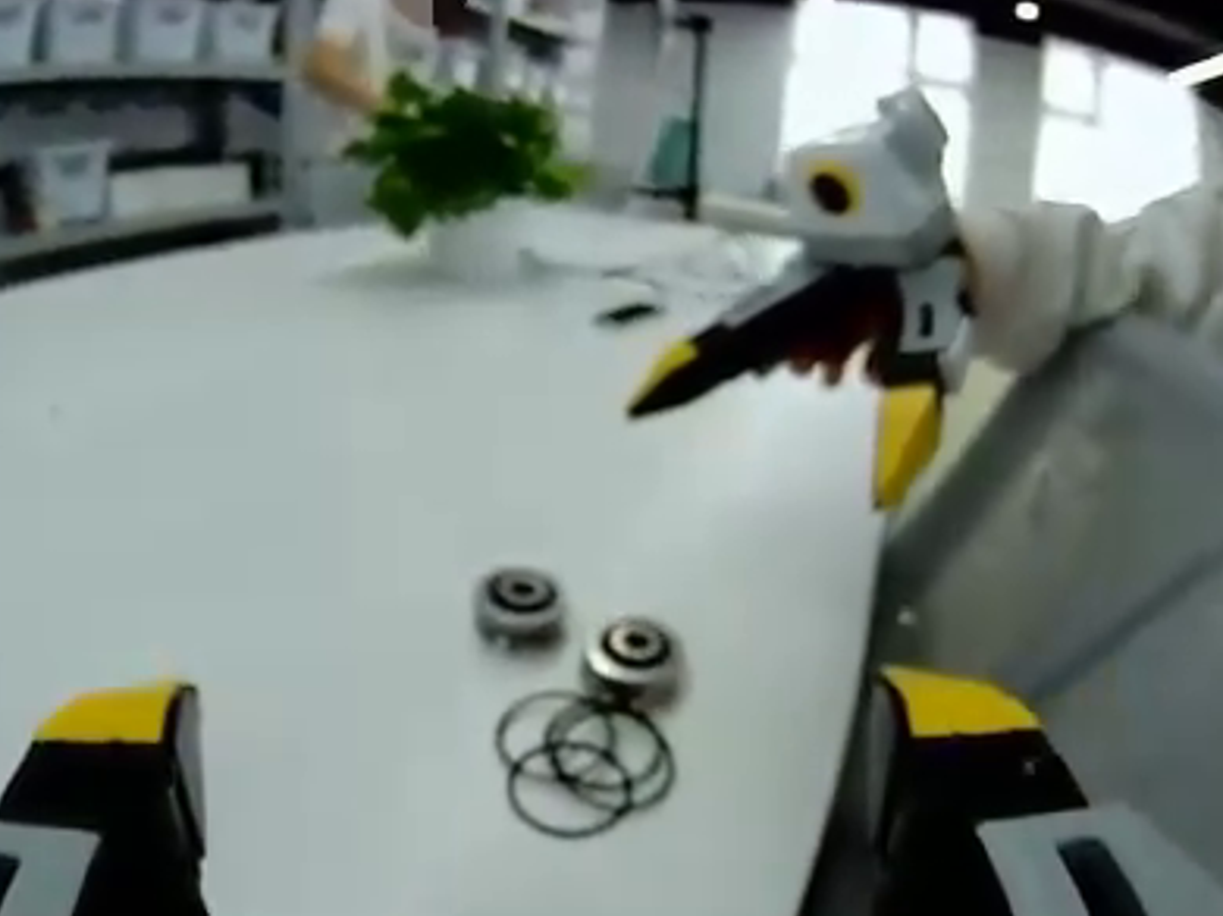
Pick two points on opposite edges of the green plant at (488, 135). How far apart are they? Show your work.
Real span ≈ 27.6 cm
Edge pixels: (367, 163), (557, 120)
Span in pixels = sqrt((557 - 367)^2 + (163 - 120)^2) = 195 px
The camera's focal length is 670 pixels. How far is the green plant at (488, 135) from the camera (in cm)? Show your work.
Distance = focal length * real span / span in pixels = 670 * 27.6 / 195 = 94.8 cm
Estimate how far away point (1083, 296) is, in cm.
26.1
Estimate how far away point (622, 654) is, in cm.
24.6
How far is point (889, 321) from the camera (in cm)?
30.1
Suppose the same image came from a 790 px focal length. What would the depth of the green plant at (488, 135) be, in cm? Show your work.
Distance = focal length * real span / span in pixels = 790 * 27.6 / 195 = 111.8 cm
